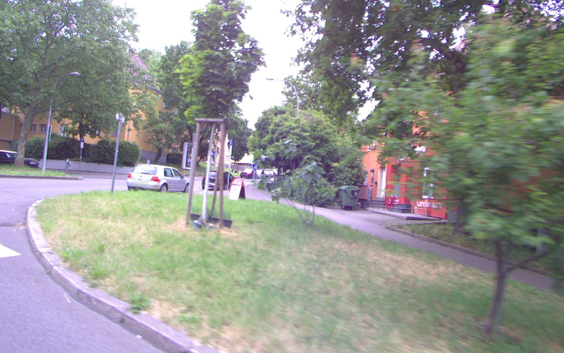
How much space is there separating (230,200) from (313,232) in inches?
215

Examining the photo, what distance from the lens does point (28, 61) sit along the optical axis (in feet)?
69.9

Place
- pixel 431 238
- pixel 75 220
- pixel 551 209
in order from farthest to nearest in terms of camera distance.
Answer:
pixel 431 238 → pixel 75 220 → pixel 551 209

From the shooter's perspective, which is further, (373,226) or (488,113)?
(373,226)

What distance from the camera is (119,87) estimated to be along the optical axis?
84.7 ft

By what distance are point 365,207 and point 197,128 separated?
56.4 feet

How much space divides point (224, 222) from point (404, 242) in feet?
19.1

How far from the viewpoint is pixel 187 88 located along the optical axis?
690 centimetres

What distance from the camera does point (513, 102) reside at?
258cm

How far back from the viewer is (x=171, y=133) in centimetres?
4283

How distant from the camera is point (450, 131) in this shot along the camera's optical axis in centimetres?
404

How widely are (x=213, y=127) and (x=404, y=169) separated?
15.7ft

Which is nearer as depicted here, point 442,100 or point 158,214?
point 442,100

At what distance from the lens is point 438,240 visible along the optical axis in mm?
10237

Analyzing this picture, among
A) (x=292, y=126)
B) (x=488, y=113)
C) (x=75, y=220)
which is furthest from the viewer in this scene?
(x=292, y=126)

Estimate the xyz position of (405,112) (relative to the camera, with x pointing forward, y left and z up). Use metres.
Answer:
(3.73, -1.43, 0.71)

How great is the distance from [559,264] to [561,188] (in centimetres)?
66

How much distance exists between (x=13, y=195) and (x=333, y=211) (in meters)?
13.8

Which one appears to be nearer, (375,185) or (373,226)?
(373,226)

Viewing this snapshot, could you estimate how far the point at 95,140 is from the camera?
144 feet

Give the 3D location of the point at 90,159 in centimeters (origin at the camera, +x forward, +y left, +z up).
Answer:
(3783, 2251, 186)

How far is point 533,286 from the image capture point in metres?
6.01

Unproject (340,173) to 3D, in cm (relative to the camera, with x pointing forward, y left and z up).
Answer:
(2085, -381, 15)
